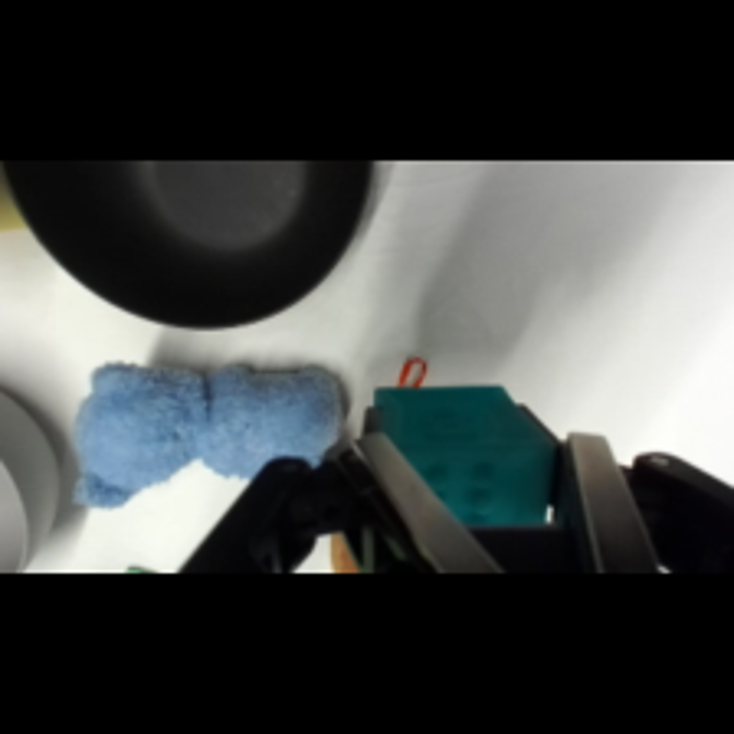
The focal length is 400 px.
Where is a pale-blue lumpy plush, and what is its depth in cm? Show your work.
Position in the image: (135, 430)
Opposite edges: (77, 435), (339, 435)
Apparent size = 339 - 77 = 262 px
Physical size ≈ 13.8 cm
Distance = focal length * physical size / apparent size = 400 * 13.8 / 262 = 21.1 cm
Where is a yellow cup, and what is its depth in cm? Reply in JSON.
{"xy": [4, 198], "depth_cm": 19.8}
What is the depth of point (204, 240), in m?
0.24
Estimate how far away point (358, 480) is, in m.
0.10
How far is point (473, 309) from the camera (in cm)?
25.8
